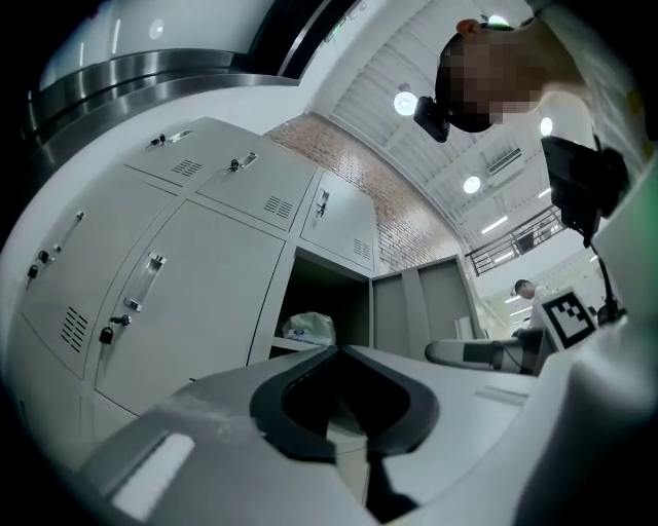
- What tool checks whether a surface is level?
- A spirit level
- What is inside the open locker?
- A clear plastic bag
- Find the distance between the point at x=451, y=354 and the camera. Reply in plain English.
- The depth of the point at x=451, y=354 is 5.2 inches.
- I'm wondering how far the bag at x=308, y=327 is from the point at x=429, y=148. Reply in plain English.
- Going straight from the point at x=429, y=148 to the bag at x=308, y=327 covers 189.5 inches.
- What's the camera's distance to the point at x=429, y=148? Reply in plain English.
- In this image, the depth of the point at x=429, y=148 is roughly 118.3 inches.
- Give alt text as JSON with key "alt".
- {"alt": "Fisheye view past a black gripper toward grey metal lockers, one of them open, with a person leaning in at the upper right"}
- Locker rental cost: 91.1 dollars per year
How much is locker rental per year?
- Locker rental costs 91.1 dollars per year.
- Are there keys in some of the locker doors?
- Yes, several have keys
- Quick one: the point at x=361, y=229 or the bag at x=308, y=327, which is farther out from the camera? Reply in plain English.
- From the camera's viewpoint, the farther of the bag at x=308, y=327 and the point at x=361, y=229 is the point at x=361, y=229.
